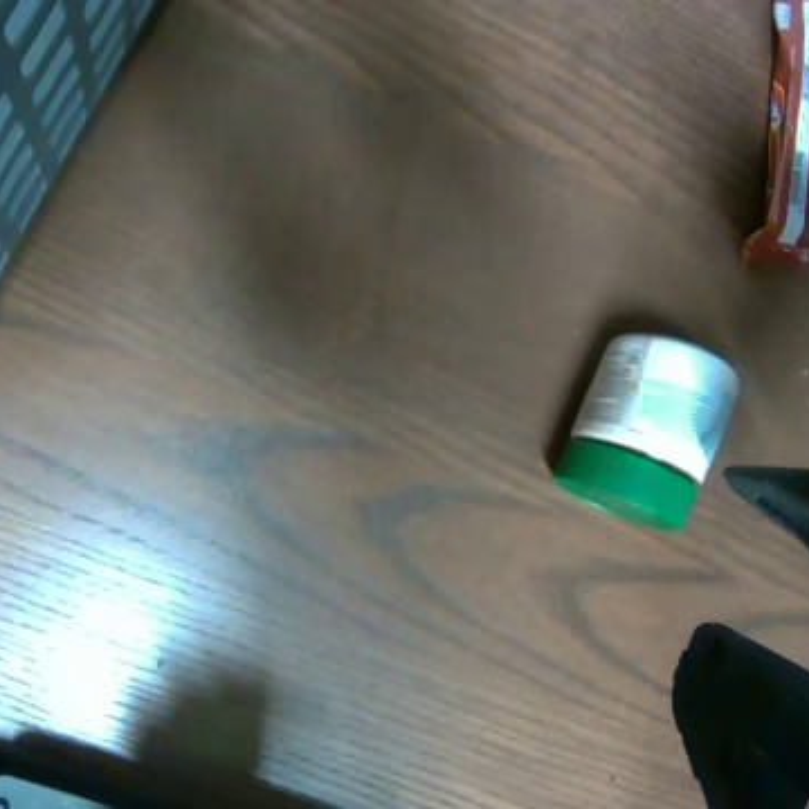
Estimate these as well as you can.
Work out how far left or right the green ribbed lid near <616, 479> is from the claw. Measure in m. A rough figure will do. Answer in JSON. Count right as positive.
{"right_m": 0.14}
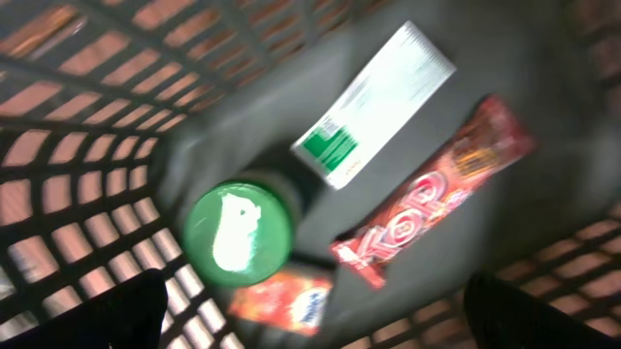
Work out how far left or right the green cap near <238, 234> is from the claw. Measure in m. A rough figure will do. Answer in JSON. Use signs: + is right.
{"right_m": -0.04}
